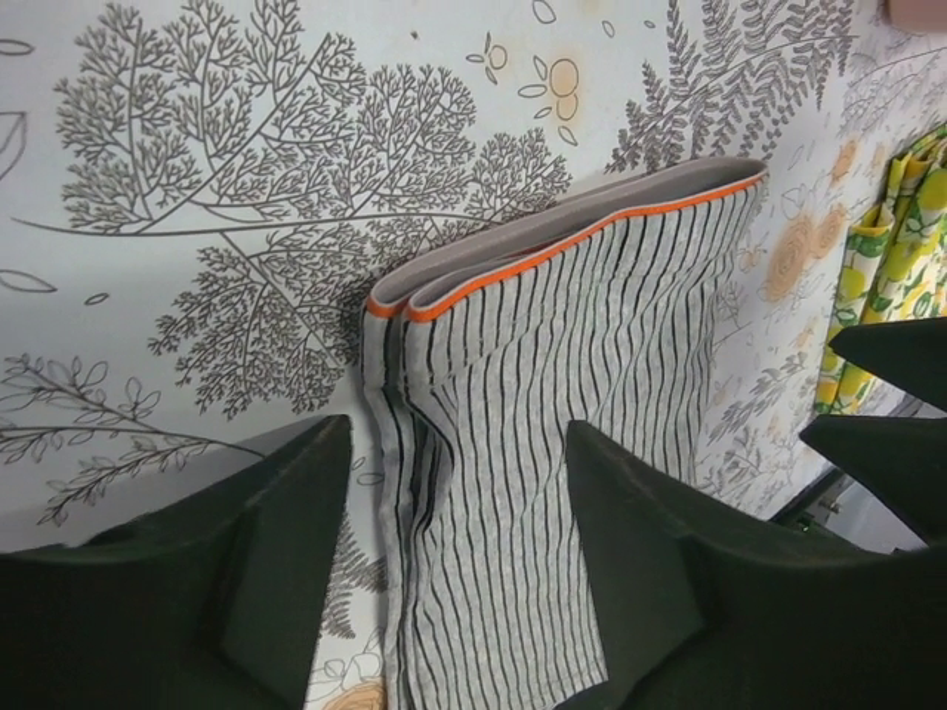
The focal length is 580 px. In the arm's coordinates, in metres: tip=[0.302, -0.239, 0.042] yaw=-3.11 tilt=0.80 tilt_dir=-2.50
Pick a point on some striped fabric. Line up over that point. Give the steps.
Striped fabric: at (494, 348)
Spot straight below the gripper: (432, 414)
Error right in the picture ≈ 0.022 m
Error up in the picture ≈ 0.013 m
Picture right, in the arm's axes = (cos(yaw), sin(yaw)) = (cos(-3.11), sin(-3.11)) = (-1.000, -0.032)
Picture up, in the arm's axes = (-sin(yaw), cos(yaw)) = (0.032, -1.000)
Move = error right * picture right + error up * picture up = 0.022 * (-1.000, -0.032) + 0.013 * (0.032, -1.000) = (-0.022, -0.014) m
New position = tip + move = (0.302, -0.239) + (-0.022, -0.014) = (0.280, -0.253) m
Length of the move = sqrt((-0.022)^2 + (-0.014)^2) = 0.026 m
Already lined up (within 0.02 m)? 0.026 >= 0.02, so no
